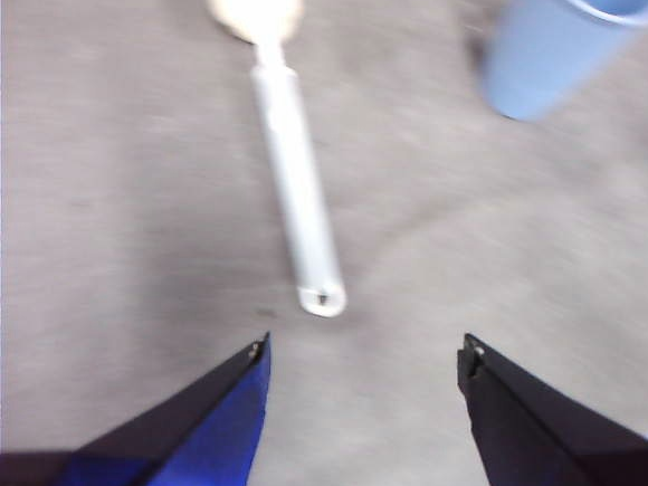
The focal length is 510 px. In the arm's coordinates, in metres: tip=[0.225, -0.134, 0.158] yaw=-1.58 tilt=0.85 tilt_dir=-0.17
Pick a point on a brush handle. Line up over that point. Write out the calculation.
Brush handle: pixel (321, 291)
Going straight down, the gripper lands at: (315, 432)
Offset right in the image: about -0.002 m
Offset up in the image: about 0.074 m
Image right, in the arm's axes = (cos(yaw), sin(yaw)) = (cos(-1.58), sin(-1.58)) = (-0.009, -1.000)
Image up, in the arm's axes = (-sin(yaw), cos(yaw)) = (1.000, -0.009)
Move = offset right * image right + offset up * image up = -0.002 * (-0.009, -1.000) + 0.074 * (1.000, -0.009) = (0.074, 0.001) m
New position = tip + move = (0.225, -0.134) + (0.074, 0.001) = (0.299, -0.133) m
Distance to move = sqrt(0.074^2 + 0.001^2) = 0.074 m
Already lined up (within 0.02 m)? 0.074 >= 0.02, so no
